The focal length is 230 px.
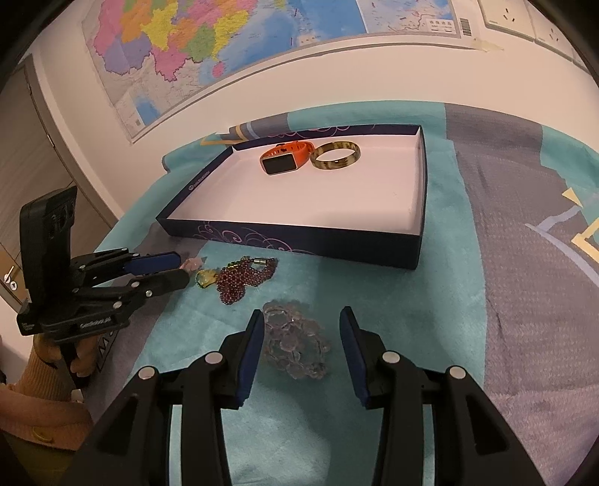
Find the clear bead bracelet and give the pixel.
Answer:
(296, 346)

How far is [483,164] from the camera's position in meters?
0.18

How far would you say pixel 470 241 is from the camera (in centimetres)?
13.7

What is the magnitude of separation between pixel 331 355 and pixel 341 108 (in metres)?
0.34

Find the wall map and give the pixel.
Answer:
(210, 56)

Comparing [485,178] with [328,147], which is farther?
[328,147]

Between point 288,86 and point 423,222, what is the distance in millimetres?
338

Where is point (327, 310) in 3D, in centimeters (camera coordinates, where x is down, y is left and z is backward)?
(3.3, -1.7, -14.3)

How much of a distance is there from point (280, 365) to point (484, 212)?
19.8 centimetres

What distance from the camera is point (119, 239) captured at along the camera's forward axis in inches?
13.91

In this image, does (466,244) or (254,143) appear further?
(254,143)

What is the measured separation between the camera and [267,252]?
194mm

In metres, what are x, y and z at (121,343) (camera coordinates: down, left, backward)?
(0.091, 0.192, -0.178)

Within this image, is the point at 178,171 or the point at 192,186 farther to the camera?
the point at 178,171

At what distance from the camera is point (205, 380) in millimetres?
63

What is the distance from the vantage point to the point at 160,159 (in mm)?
587

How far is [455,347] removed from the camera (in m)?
0.10

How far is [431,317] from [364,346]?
6.0 centimetres

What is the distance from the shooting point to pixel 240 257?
20.1 centimetres
